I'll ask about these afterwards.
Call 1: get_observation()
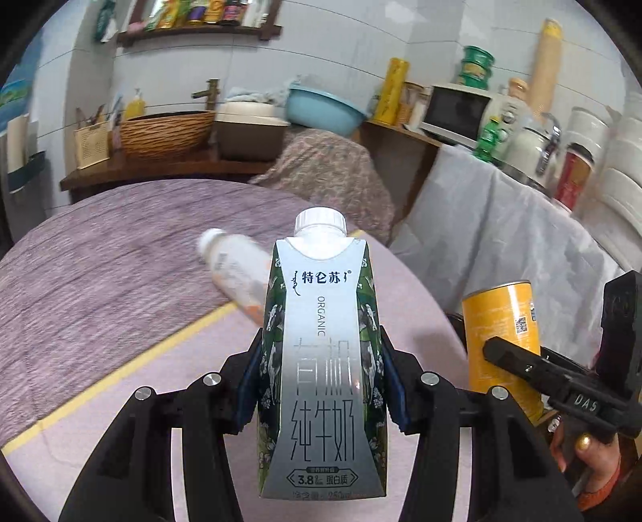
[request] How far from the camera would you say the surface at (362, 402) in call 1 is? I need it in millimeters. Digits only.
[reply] 75
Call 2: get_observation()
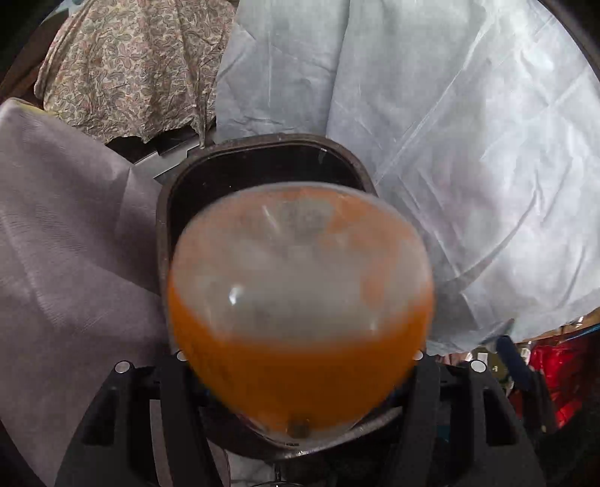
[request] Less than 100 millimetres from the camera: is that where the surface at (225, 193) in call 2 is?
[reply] no
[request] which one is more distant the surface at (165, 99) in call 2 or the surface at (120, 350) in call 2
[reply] surface at (165, 99) in call 2
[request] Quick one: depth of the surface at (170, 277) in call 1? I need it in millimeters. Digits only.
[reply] 253
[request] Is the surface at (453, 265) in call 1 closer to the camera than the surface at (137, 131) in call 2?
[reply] no
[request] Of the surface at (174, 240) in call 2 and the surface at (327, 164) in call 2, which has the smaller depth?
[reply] surface at (174, 240) in call 2
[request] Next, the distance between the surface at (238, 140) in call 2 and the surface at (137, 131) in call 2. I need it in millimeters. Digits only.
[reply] 533
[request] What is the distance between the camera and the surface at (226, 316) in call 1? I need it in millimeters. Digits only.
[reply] 235
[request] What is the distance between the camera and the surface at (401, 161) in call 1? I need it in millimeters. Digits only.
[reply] 1129
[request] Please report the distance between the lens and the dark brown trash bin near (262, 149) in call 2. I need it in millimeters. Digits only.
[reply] 231
